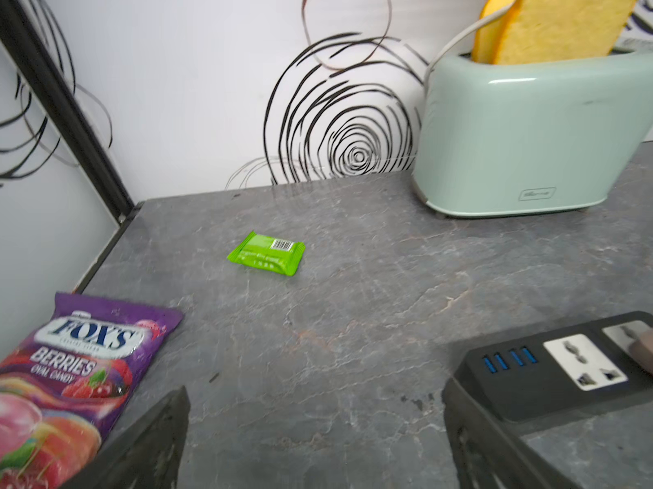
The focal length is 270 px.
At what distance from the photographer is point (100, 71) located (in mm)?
375

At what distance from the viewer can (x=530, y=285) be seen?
0.291m

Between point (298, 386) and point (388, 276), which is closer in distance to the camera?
point (298, 386)

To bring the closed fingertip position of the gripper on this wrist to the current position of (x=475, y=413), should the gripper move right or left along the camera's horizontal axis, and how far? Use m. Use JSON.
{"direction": "right", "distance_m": 0.046}

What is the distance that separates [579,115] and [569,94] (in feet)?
0.091

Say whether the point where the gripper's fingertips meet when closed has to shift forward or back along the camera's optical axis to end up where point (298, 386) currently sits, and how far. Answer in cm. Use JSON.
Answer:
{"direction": "forward", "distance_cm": 12.9}

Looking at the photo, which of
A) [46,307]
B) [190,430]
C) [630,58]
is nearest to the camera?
[190,430]

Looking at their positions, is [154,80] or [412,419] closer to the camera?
[412,419]

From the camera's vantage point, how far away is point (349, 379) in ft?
0.745

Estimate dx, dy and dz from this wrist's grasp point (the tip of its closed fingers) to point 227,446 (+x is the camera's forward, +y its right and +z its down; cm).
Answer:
(10.0, -6.8, 8.7)

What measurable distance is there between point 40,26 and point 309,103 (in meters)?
0.362

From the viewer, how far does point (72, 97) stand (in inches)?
15.04

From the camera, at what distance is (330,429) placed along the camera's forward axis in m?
0.201

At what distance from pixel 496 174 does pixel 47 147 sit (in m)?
0.582

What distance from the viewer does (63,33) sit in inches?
13.65

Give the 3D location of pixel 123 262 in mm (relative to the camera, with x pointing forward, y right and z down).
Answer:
(345, -267, 22)

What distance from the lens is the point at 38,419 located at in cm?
18.4

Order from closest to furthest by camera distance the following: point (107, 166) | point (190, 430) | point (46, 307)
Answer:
point (190, 430) < point (46, 307) < point (107, 166)

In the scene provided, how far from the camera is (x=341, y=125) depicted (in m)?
0.467

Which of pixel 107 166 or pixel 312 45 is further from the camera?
pixel 107 166

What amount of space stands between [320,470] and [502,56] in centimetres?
36.9

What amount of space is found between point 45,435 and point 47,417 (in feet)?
0.036

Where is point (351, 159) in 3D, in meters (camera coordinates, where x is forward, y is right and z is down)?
(0.503, 0.044, -0.145)

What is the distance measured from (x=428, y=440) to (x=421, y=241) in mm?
206

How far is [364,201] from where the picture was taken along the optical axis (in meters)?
0.419

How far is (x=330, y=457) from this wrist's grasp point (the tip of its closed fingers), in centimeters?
12.9

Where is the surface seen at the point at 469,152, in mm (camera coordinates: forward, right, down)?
(307, 155, -94)
